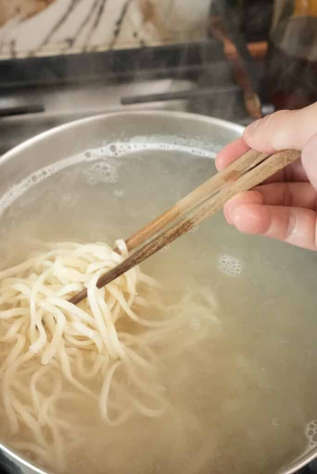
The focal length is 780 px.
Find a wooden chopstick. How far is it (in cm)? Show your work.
Pixel: (244, 182)
Edges: (71, 299), (293, 150)
Size in pixels = √((293 - 71)² + (299 - 150)²) = 267 px
Actual size ≈ 18.0 cm
Depth = focal length · actual size / size in pixels = 780 · 18.0 / 267 = 52.6 cm
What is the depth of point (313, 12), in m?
0.73
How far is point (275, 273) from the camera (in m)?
0.60
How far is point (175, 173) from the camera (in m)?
0.67
